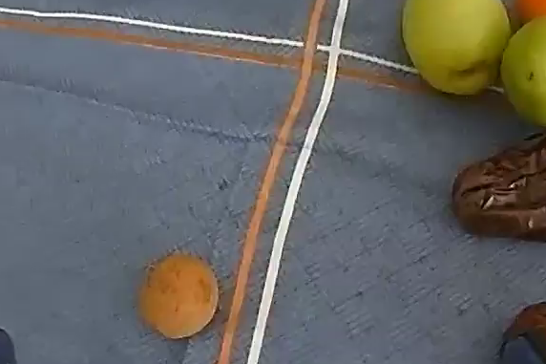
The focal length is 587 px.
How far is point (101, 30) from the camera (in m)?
0.239
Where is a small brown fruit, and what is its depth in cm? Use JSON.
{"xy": [179, 296], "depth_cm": 17.1}
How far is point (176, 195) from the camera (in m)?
0.204
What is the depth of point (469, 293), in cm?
17.5
